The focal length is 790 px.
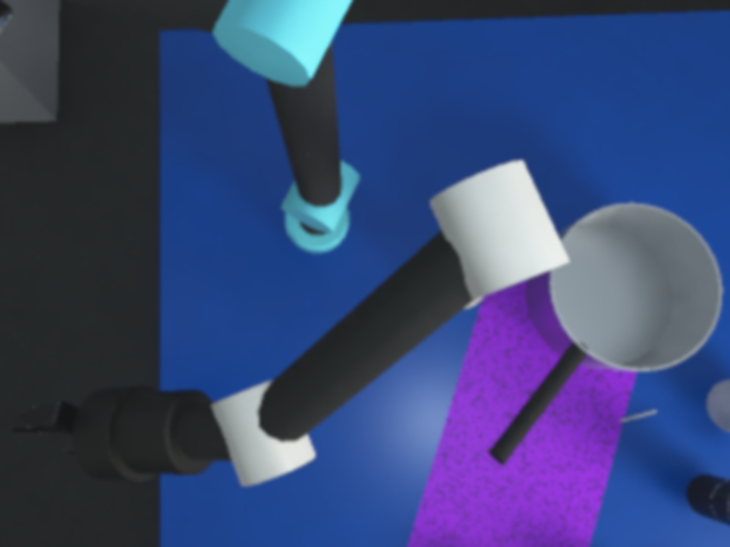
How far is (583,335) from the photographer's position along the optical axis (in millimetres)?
1085

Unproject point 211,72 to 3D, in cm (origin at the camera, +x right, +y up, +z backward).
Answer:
(-21.6, 28.4, -109.1)

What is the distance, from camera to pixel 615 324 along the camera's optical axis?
1091 mm

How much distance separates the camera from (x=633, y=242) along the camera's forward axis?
110.7cm

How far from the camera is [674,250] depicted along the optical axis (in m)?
1.062

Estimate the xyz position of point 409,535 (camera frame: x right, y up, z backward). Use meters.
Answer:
(0.054, -0.334, -1.039)

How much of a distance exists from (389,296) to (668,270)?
2.275 ft

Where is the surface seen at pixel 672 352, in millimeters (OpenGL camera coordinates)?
(370, -95, -1021)

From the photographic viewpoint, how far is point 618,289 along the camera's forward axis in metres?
1.097

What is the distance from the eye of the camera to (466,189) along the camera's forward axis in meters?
0.476

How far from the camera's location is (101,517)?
1609 mm

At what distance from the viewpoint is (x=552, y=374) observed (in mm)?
958

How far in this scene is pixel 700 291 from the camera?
1.033m
